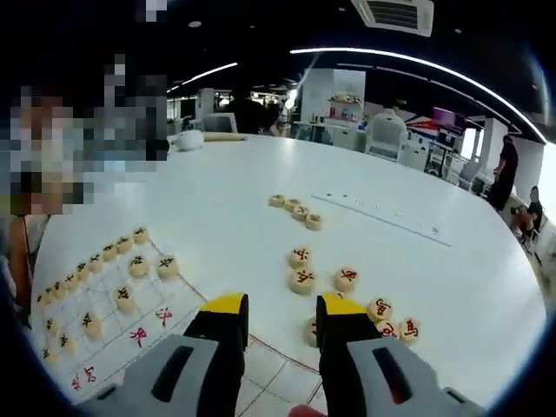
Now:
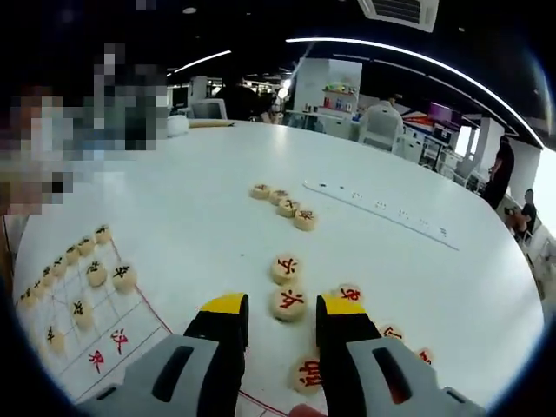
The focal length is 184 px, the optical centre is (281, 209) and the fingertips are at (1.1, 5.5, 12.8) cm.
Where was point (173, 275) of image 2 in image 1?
[211, 265]
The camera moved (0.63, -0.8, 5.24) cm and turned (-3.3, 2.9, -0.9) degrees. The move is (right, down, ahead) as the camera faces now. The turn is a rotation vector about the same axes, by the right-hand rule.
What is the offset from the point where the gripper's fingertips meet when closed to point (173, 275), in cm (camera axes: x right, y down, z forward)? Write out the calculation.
Match in image 1: (211, 265)
Lens distortion: too large to triangulate
Depth: about 13.4 cm
Right of the camera: about -9.6 cm
Down from the camera: about 5.8 cm
From the fingertips = (right, down, depth) - fingertips = (-9.6, 5.8, 13.4) - (1.1, 5.5, 12.8) = (-10.7, 0.3, 0.6) cm
Would the fingertips close on that exact spot? no
